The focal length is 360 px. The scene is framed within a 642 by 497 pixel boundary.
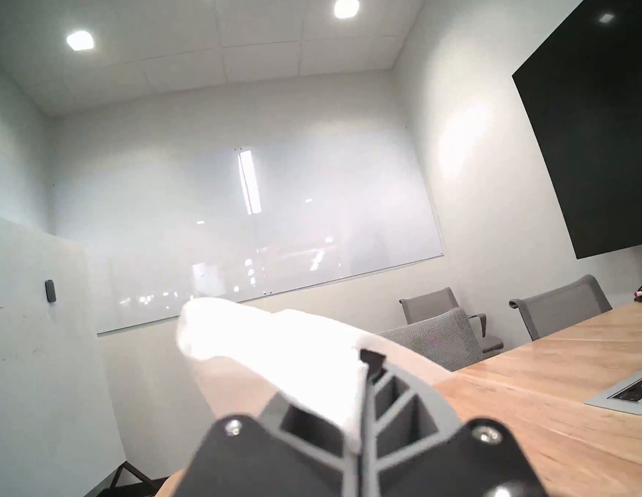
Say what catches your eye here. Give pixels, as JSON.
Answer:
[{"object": "tissue", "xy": [281, 348]}]

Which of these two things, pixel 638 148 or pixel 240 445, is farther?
pixel 638 148

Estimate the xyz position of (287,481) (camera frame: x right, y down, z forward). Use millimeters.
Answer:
(-7, 43, 62)

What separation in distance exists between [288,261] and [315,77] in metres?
1.65

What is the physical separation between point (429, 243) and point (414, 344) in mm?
1934

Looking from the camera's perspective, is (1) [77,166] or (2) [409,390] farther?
(1) [77,166]

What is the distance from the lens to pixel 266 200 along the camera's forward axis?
9.296ft

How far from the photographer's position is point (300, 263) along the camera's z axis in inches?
108.27

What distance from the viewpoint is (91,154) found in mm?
2778

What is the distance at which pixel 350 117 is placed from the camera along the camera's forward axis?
3060 mm

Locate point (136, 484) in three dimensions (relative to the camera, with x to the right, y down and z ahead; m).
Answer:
(-1.298, 1.602, 2.225)

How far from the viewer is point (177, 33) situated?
234.6cm

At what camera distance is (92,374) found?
2143 mm

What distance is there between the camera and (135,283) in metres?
2.60

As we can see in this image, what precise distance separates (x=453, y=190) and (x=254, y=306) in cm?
172.2

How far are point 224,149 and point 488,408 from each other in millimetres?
2738

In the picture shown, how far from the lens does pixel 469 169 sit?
7.649ft

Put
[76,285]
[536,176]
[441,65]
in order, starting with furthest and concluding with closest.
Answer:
1. [441,65]
2. [76,285]
3. [536,176]
